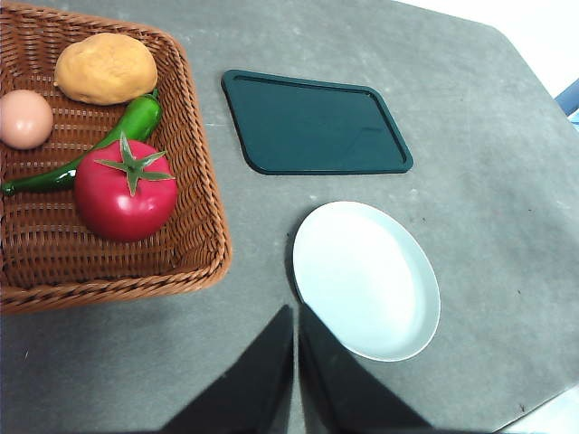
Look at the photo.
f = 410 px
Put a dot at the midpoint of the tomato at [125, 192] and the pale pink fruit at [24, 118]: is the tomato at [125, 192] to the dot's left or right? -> right
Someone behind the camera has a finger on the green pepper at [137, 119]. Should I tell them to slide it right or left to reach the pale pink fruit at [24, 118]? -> left
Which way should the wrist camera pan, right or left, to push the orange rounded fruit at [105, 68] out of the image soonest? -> right
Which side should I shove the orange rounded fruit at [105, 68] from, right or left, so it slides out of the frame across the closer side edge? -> right
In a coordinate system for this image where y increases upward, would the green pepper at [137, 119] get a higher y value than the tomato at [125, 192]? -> yes
